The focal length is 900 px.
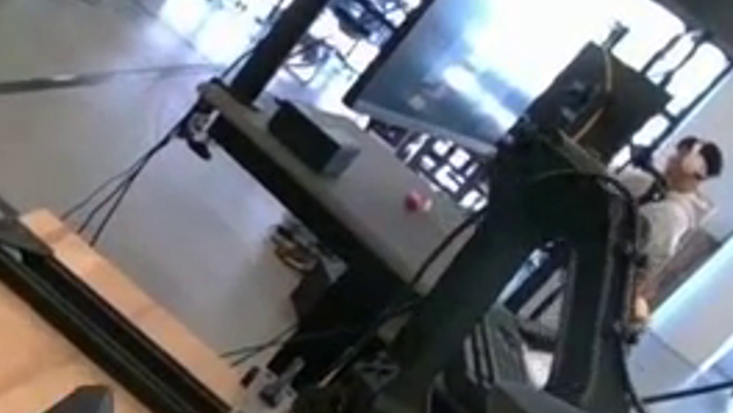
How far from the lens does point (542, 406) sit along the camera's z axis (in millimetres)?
101

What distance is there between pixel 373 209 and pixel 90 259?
50.6 cm

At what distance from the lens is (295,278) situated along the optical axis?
391.8 centimetres

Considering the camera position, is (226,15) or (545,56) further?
(226,15)

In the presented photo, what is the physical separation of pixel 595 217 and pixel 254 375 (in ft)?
1.397

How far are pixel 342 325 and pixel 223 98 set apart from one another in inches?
15.54

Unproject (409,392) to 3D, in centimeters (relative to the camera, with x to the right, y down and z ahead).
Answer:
(3.6, 16.3, 79.6)

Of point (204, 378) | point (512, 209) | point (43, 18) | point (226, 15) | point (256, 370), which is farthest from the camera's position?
point (226, 15)

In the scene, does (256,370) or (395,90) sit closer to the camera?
(256,370)

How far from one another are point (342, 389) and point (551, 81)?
0.950 m

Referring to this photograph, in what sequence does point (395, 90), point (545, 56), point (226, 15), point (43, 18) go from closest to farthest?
point (395, 90)
point (545, 56)
point (43, 18)
point (226, 15)

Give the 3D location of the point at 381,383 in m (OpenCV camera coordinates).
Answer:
(0.011, 0.155, 0.789)

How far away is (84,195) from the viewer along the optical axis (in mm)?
3187

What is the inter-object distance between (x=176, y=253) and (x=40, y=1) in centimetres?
215.9

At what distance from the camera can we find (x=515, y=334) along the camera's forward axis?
142.0cm

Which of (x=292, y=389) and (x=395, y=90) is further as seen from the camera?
(x=395, y=90)

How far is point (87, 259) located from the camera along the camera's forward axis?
940 mm

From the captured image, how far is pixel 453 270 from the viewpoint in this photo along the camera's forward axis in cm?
79.7

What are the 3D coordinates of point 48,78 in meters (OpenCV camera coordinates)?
(-1.420, -0.576, 3.891)

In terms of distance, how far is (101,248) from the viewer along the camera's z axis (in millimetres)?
2965

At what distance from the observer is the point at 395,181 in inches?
62.06

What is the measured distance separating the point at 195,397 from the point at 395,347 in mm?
201

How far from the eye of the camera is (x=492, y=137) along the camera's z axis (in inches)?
62.09
